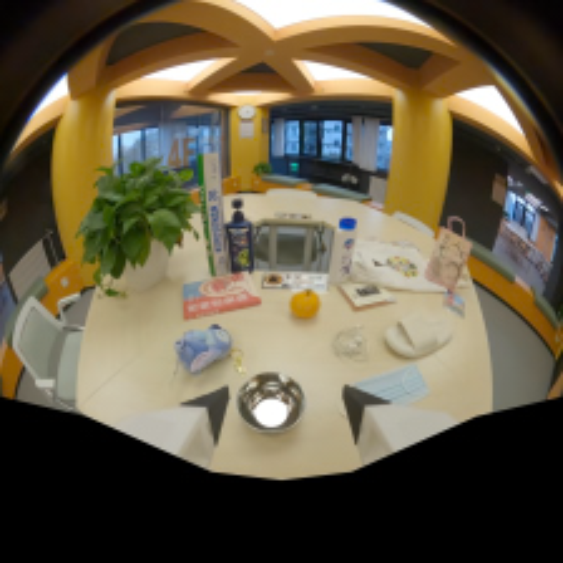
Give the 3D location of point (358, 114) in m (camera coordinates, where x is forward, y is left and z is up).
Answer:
(3.624, -1.738, 3.840)

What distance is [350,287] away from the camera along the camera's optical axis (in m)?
0.642

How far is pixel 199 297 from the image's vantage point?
0.578 metres

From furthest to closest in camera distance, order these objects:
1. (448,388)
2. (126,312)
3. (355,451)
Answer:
(126,312)
(448,388)
(355,451)

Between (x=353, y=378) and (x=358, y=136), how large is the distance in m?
5.282

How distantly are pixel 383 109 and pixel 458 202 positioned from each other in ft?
7.620

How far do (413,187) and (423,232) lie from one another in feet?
5.223

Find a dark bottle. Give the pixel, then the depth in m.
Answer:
(240, 237), 0.616 m

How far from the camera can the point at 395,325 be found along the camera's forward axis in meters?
0.493

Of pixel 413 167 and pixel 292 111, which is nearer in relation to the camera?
pixel 413 167

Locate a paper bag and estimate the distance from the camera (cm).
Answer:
(448, 257), 63.8 cm

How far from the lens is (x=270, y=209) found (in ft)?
4.189

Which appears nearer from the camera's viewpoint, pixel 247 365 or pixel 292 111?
pixel 247 365

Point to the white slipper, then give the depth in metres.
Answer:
(418, 335), 0.440 metres

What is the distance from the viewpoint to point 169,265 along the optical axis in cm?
74.1

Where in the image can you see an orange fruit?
(305, 302)

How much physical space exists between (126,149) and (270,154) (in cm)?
370.4

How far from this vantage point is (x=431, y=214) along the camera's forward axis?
2270mm

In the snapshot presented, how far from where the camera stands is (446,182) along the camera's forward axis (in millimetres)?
1980

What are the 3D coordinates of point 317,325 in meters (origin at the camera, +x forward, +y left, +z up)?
(0.524, -0.088, -0.104)

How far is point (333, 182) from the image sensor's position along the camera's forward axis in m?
4.944

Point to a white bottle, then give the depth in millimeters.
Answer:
[345, 247], 595 millimeters

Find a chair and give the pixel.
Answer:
[38, 348]
